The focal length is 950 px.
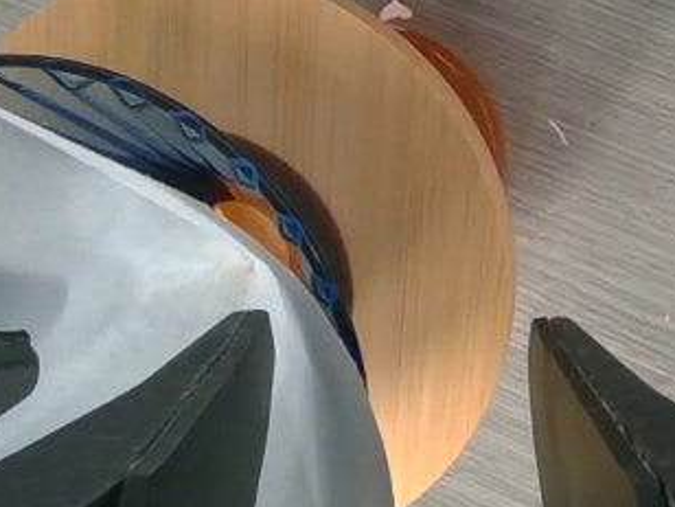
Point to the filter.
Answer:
(23, 231)

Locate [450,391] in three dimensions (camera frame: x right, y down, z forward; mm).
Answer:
(22, 26, 178)

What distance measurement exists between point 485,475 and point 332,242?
0.190 m

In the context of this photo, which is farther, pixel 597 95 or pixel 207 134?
pixel 597 95

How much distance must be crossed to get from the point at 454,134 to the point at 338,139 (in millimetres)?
21

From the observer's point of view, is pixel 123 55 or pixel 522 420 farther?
pixel 522 420

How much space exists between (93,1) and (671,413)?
0.129m

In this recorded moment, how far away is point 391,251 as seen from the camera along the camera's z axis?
17.4cm

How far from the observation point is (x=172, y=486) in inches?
3.56

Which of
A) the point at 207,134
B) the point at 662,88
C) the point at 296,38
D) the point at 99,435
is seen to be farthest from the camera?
the point at 662,88

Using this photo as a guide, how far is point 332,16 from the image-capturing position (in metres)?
0.164

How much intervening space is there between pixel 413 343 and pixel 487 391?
1.7cm

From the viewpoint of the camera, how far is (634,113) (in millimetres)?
288

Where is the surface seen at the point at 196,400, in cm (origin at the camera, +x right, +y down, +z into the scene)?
(-1.5, 1.6, 10.5)

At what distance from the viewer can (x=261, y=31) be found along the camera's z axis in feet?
0.554

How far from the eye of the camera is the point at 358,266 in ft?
0.577

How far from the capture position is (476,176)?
166 millimetres

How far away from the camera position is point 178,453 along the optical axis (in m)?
0.093

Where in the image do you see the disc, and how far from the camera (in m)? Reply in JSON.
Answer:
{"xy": [373, 165], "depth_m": 0.170}
